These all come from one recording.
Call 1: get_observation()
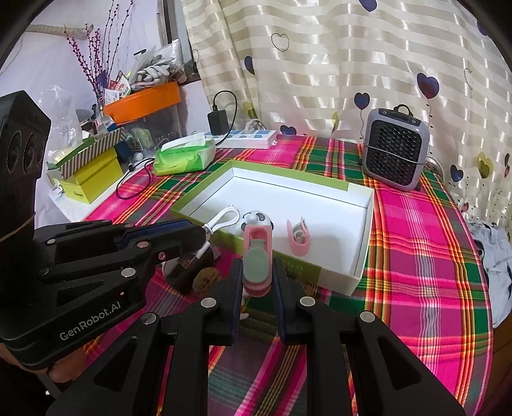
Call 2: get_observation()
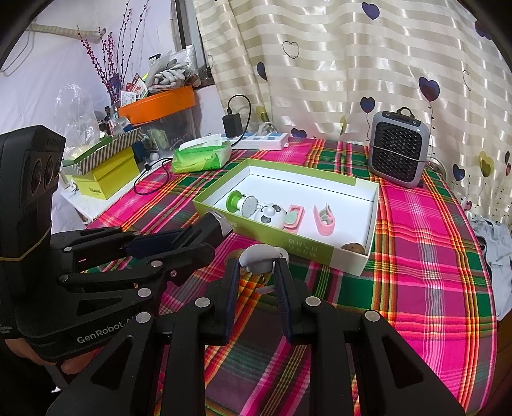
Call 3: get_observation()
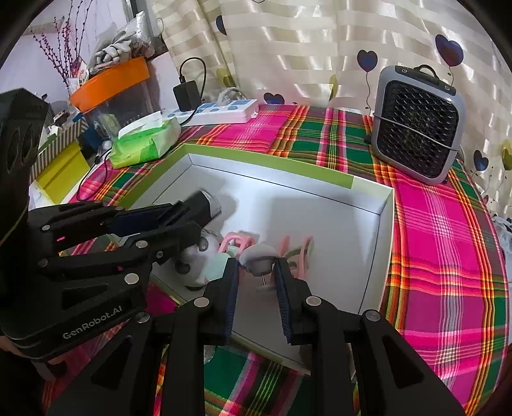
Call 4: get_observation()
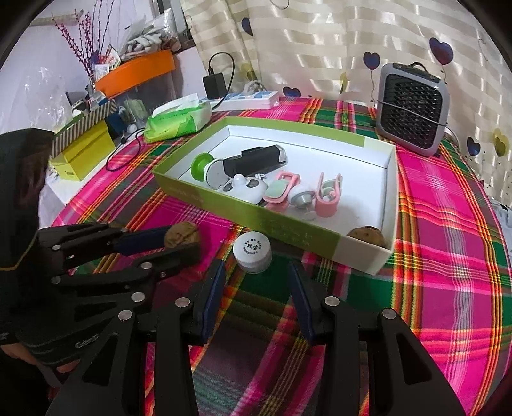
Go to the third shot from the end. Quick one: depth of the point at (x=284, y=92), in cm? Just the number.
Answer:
45.1
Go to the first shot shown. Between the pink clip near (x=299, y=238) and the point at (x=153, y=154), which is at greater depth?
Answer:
point at (x=153, y=154)
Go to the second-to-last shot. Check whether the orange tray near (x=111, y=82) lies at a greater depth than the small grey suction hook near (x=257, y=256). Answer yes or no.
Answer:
Yes.
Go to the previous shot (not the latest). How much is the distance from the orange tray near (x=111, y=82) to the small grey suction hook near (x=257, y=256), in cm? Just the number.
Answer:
52.7
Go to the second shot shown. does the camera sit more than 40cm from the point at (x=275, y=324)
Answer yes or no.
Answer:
No.
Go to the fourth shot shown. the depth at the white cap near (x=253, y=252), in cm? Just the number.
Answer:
13.4
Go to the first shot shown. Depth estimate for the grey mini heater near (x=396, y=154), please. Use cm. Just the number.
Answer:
25.4
